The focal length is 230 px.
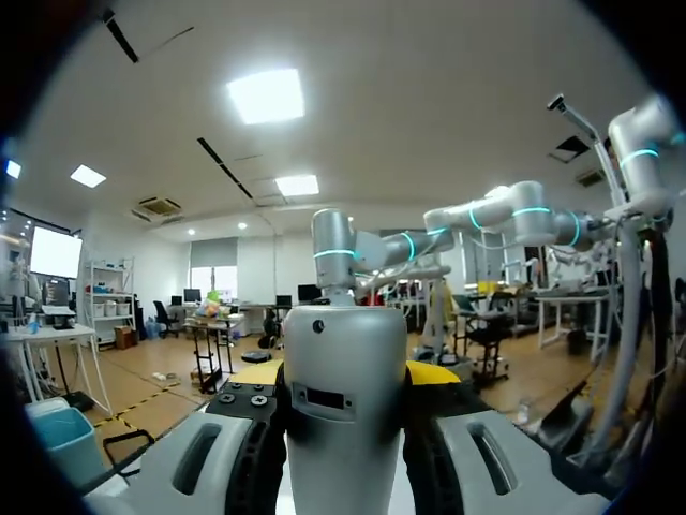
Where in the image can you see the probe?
(345, 413)

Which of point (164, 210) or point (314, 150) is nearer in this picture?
point (314, 150)

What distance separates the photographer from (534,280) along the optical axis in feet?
12.838

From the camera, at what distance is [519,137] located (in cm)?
183.6

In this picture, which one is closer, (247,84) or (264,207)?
(247,84)

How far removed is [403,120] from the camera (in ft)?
6.332

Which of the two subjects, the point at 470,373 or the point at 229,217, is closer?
the point at 470,373

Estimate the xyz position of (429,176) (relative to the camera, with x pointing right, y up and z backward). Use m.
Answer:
(1.231, 1.358, -3.115)

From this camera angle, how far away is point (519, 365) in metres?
1.946

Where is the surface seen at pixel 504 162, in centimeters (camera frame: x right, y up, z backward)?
(226.8, 150.1, -247.5)

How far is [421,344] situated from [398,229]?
3753 millimetres

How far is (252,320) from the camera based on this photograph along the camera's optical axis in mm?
5134

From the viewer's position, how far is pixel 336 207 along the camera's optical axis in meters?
4.098

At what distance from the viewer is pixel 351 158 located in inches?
104.43

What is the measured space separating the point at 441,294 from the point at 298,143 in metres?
2.256

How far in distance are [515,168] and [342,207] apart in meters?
3.145

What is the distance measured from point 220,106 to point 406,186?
115.20 inches

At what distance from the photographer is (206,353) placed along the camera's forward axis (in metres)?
2.867
